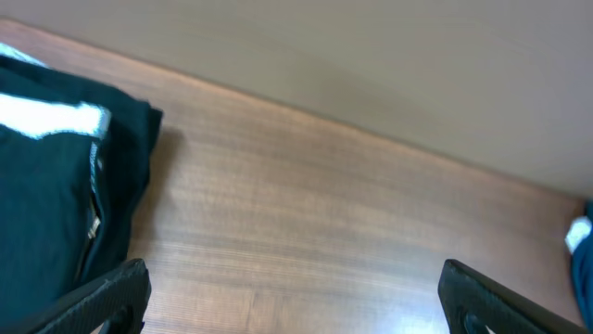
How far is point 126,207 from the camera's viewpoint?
329mm

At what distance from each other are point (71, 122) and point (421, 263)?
0.476 meters

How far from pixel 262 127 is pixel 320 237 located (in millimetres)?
185

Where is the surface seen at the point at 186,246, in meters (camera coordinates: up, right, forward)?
(-0.095, -0.133, 0.364)

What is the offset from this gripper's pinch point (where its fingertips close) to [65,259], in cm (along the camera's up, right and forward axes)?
(-4.1, -18.8, 14.8)

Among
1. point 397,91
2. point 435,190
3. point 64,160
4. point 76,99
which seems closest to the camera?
point 64,160

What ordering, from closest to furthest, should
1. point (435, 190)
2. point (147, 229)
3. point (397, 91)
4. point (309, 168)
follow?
point (147, 229) → point (397, 91) → point (309, 168) → point (435, 190)

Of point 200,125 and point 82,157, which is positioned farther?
point 200,125

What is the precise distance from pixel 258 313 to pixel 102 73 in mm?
385

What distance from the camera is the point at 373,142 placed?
52.1cm

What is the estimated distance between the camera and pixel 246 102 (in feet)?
1.547

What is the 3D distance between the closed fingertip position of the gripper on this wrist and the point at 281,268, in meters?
0.309

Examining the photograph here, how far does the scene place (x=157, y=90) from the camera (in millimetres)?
433

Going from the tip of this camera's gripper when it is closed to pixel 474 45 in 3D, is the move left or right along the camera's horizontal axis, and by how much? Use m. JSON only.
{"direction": "right", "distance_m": 0.202}

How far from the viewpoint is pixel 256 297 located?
1.198 ft

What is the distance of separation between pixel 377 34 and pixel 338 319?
1.154ft

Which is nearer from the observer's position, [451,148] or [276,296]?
[276,296]

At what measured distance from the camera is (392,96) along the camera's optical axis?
1.426ft

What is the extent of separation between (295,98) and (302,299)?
11.41 inches

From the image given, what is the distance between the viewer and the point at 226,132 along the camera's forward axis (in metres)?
0.441

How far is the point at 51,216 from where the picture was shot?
247mm

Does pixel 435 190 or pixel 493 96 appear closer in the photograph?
pixel 493 96

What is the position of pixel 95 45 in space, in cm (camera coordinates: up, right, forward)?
(17.4, -28.7, 42.5)

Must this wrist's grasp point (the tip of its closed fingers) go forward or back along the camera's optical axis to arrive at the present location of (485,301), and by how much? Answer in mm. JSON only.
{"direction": "back", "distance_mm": 22}

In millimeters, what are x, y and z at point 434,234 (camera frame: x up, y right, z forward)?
(-108, 223, 485)

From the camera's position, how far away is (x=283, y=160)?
45.2 cm
